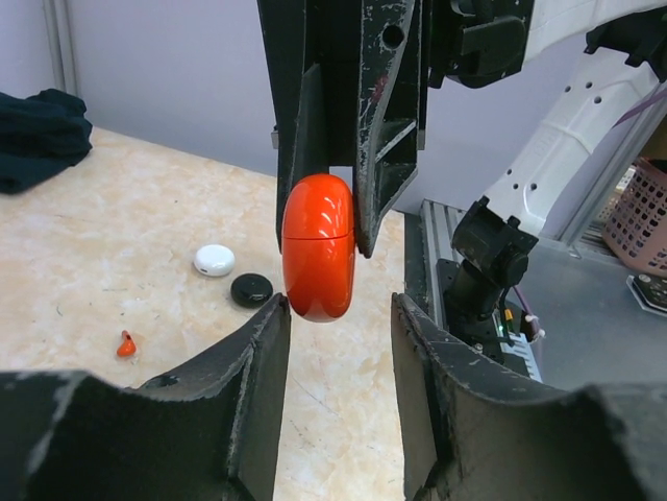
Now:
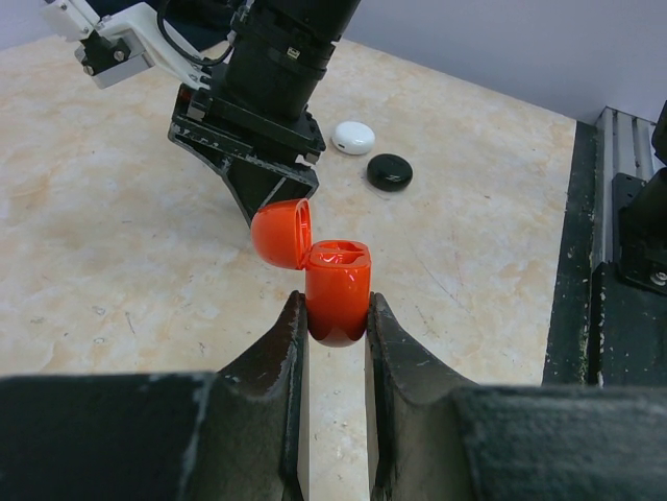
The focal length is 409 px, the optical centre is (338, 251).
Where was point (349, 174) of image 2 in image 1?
[214, 297]
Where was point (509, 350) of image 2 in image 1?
[374, 442]
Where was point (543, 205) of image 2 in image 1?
[386, 297]
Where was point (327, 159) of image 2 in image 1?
[191, 284]
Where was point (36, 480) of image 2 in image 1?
on the gripper
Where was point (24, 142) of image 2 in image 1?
out of view
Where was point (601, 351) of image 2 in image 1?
hidden
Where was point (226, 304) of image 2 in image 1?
hidden
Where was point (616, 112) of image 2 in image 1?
[432, 202]
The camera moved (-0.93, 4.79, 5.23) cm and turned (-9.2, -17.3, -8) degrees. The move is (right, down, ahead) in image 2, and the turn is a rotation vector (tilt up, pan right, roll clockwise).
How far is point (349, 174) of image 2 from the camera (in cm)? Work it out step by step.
In image 1: (214, 297)
Lens distortion: small
Without the rotation = (214, 297) rotated by (9.2, 17.3, 8) degrees = (341, 222)
Shift in y = 222 − 174 = 48 px
Pixels from centre = 222 − 251 = -29 px
Depth = (focal length × move down − pixels from centre × move ahead) / shift = (409 × 4.79 − (-29) × 5.23) / 48 = (1959.11 − (-151.67)) / 48 = 2110.78 / 48 = 44.0 cm
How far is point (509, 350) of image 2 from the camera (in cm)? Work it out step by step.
In image 1: (374, 442)
Lens distortion: small
Without the rotation = (374, 442) rotated by (9.2, 17.3, 8) degrees = (476, 388)
Shift in y = 388 − 350 = 38 px
Pixels from centre = 388 − 251 = 137 px
Depth = (focal length × move down − pixels from centre × move ahead) / shift = (409 × 4.79 − 137 × 5.23) / 38 = (1959.11 − 716.51) / 38 = 1242.6 / 38 = 32.7 cm
